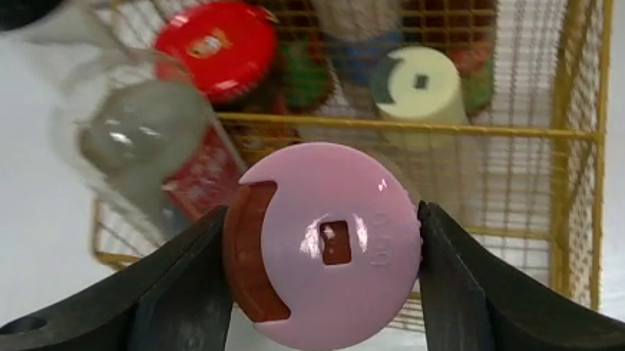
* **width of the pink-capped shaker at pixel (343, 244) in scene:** 1.8 inches
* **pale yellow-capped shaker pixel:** (416, 86)
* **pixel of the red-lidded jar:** (218, 52)
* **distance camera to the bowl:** Can't see any bowl
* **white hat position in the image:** No white hat in view
